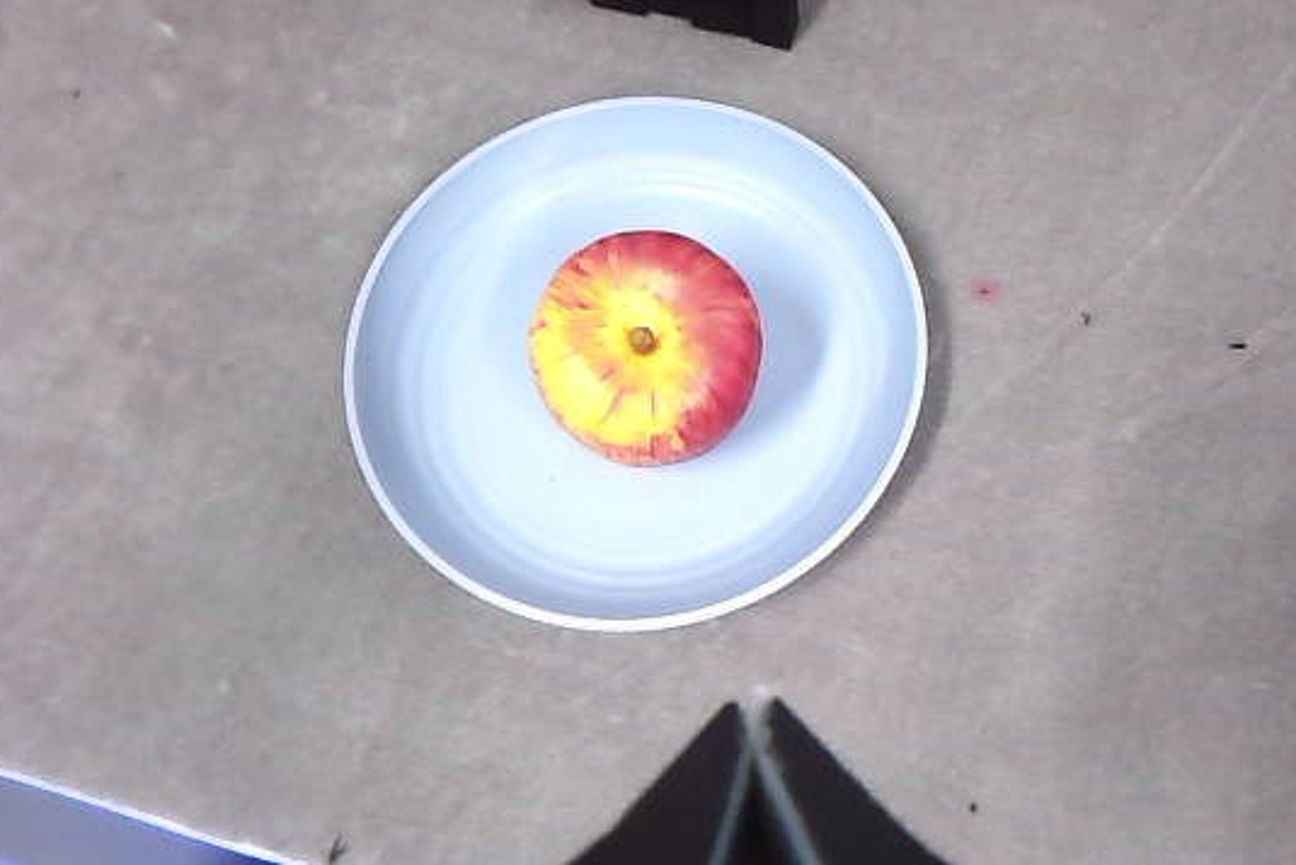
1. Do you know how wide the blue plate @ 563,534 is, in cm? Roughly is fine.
About 20 centimeters.
